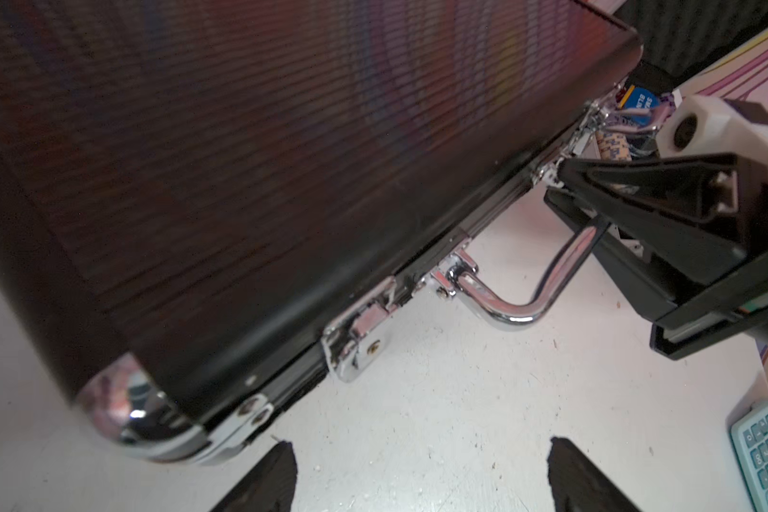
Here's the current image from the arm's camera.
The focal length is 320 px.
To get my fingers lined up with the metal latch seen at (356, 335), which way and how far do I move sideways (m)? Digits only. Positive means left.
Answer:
0.018
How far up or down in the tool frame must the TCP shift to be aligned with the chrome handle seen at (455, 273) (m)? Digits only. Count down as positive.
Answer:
-0.034
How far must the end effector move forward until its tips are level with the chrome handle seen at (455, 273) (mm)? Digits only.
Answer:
49
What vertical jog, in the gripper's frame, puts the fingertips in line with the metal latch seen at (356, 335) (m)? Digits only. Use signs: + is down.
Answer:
-0.030
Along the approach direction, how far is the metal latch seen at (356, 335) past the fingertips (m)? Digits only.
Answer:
0.018
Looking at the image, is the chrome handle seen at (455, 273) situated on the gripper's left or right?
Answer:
right
